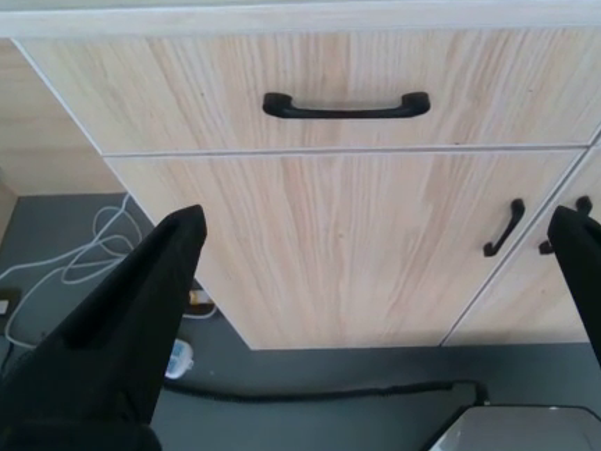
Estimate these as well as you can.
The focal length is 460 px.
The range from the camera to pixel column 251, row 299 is 76.2 cm.
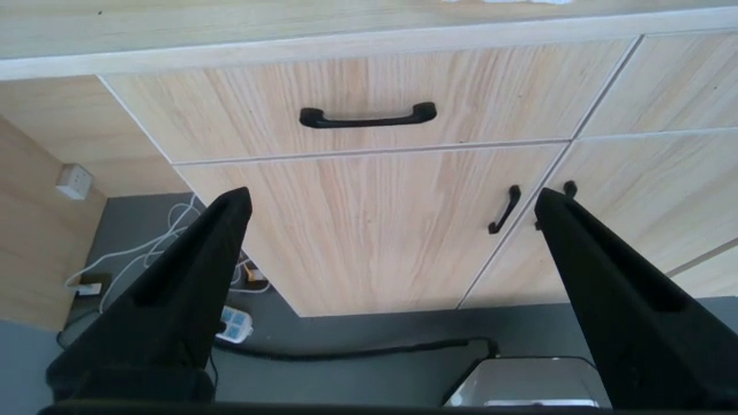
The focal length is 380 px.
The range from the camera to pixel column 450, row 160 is 44.9 cm.
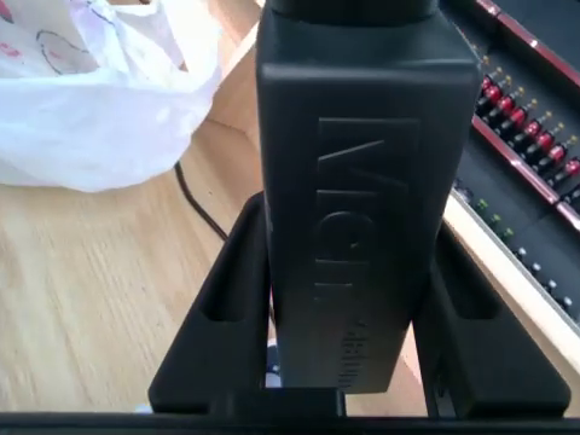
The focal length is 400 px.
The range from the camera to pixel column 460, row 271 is 9.1 cm.
